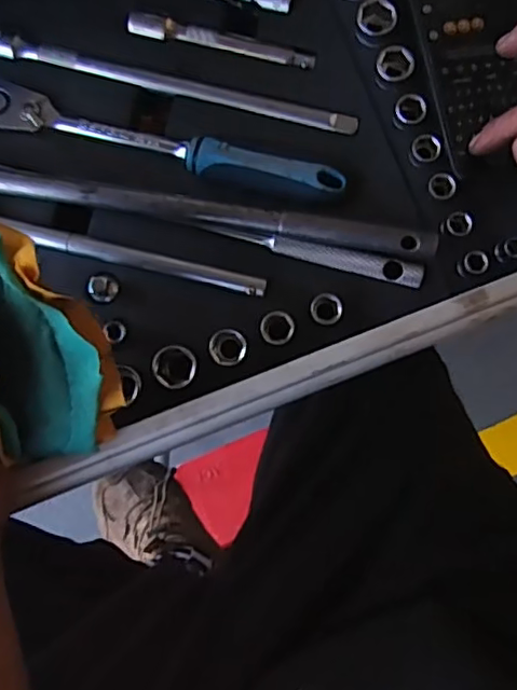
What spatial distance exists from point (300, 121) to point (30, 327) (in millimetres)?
217

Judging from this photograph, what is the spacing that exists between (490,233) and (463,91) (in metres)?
0.093

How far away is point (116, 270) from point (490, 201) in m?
0.243

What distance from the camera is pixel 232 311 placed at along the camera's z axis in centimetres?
38.0

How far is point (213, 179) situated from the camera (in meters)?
0.400

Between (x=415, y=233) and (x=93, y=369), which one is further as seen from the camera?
(x=415, y=233)

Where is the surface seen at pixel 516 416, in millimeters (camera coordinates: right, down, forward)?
(542, 150, 1300)

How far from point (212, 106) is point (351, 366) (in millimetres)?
196

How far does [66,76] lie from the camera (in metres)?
0.407

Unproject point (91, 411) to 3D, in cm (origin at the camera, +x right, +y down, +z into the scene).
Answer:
(-8.0, 3.1, 30.9)

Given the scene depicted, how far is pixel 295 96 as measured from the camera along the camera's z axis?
1.321 ft

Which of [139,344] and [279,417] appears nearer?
[139,344]

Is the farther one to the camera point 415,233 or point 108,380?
point 415,233

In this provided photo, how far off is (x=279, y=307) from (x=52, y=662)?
0.823ft

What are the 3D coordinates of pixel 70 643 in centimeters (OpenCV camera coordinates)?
(-11.5, 18.2, 40.6)

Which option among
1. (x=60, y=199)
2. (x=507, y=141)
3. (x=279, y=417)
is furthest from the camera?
(x=279, y=417)

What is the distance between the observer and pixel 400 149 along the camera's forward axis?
391 millimetres

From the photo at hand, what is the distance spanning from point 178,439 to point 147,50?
0.834 feet

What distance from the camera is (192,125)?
0.404 metres

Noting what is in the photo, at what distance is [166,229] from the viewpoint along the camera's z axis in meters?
0.400

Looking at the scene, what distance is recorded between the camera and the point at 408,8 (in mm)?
388

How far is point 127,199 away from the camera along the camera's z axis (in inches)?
15.22

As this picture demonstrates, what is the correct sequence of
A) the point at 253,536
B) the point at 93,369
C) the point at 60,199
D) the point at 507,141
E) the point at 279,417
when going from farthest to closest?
the point at 279,417
the point at 253,536
the point at 60,199
the point at 507,141
the point at 93,369
